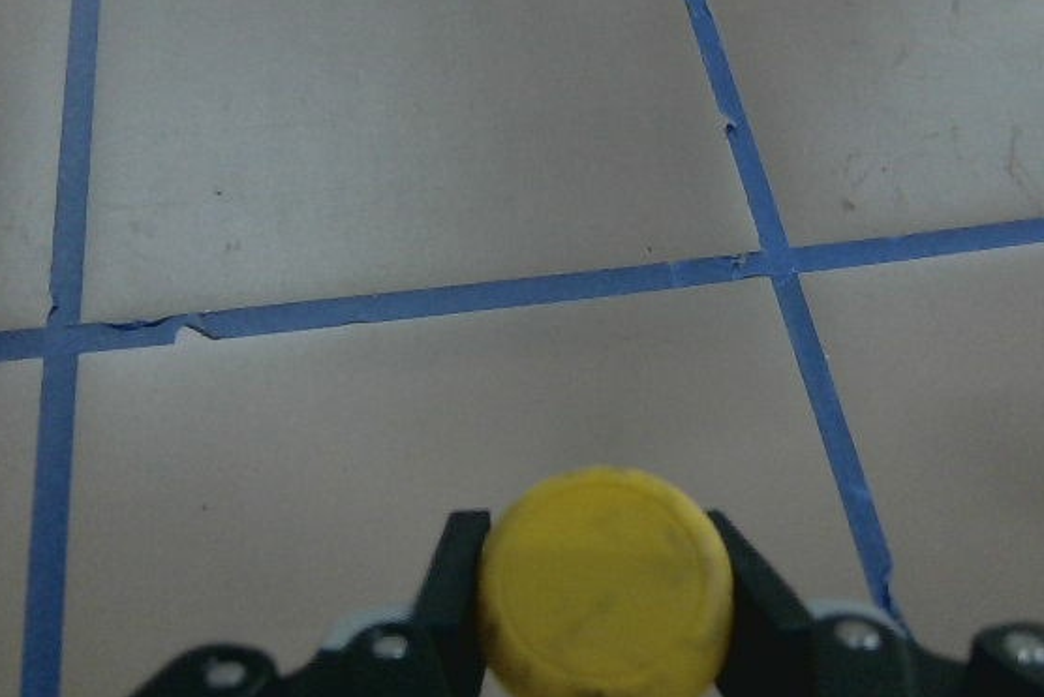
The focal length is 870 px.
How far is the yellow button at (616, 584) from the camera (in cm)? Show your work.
Real size ≈ 3.8 cm
Endpoints: (479, 584), (731, 584)
Size in the image = 731 - 479 = 252 px
Depth = focal length · real size / size in the image = 870 · 3.8 / 252 = 13.1 cm
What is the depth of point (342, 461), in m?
0.267
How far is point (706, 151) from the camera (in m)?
0.331
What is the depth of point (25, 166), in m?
0.303
